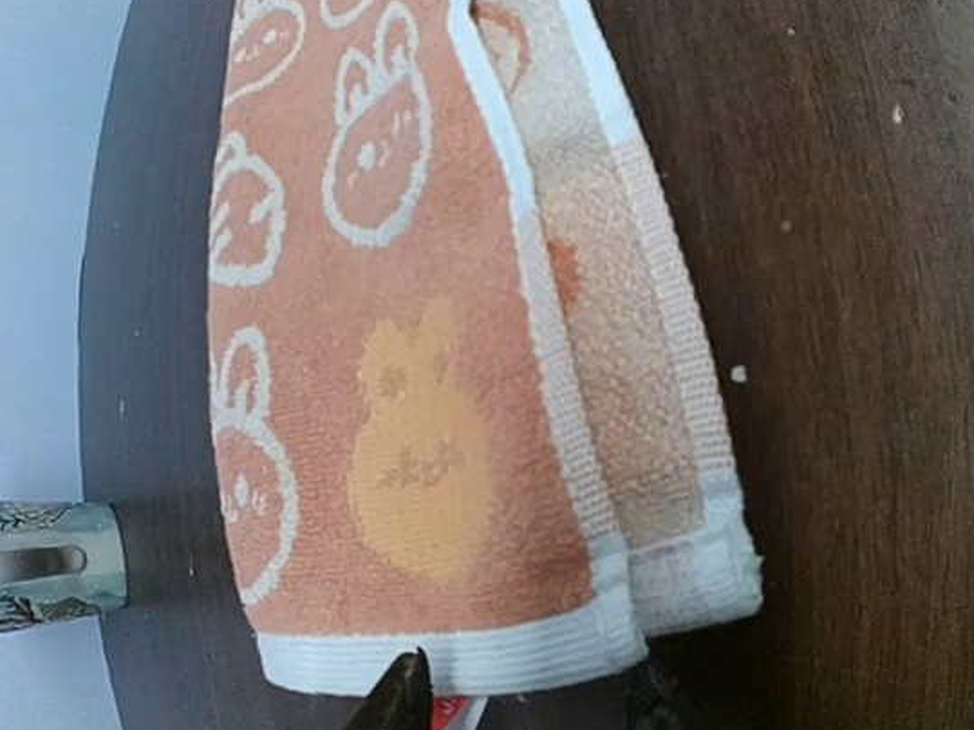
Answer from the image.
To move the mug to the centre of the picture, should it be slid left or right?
right
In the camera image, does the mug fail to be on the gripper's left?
no
